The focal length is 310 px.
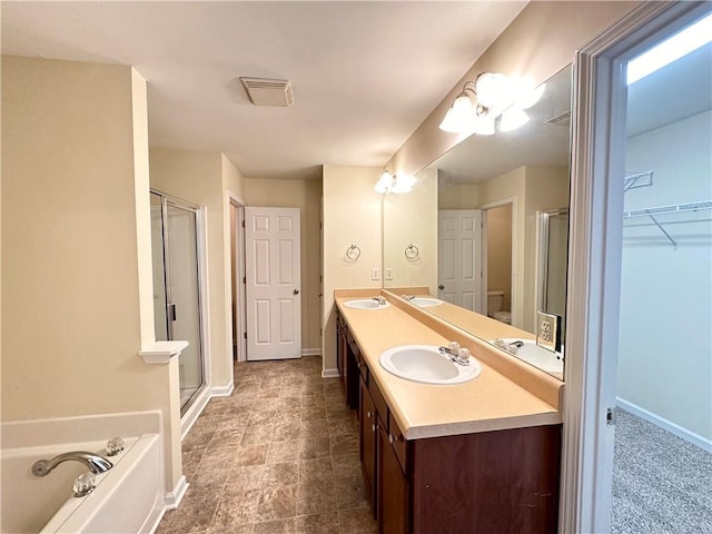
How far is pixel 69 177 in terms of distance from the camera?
1521 millimetres

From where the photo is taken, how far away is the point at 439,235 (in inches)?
87.0

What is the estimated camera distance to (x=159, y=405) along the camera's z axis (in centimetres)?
166

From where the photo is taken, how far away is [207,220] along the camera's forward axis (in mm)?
2893

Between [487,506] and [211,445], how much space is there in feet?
6.46

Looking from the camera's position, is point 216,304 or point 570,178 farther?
point 216,304

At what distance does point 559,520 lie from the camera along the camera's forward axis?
1.06m

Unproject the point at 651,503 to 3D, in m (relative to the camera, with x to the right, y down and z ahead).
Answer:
(1.55, 1.24, 1.61)

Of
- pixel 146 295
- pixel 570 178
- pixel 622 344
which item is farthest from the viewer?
pixel 622 344

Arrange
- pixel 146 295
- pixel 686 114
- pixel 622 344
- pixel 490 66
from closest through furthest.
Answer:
pixel 490 66 → pixel 146 295 → pixel 686 114 → pixel 622 344

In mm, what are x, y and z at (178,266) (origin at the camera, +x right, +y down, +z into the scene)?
(-1594, -5, 2758)

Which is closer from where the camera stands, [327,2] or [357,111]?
[327,2]

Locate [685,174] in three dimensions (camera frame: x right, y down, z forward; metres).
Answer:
(2.25, -0.63, 2.10)

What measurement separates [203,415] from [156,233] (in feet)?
5.20

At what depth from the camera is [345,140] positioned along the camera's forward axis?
2588 mm

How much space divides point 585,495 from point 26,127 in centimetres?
276

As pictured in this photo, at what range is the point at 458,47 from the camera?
1404mm

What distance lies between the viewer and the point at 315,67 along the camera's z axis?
1559mm

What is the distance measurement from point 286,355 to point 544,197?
355 centimetres

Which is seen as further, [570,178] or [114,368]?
[114,368]

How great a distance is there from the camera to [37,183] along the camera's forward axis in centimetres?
149

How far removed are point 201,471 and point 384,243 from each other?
2.43m

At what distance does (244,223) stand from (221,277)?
105cm
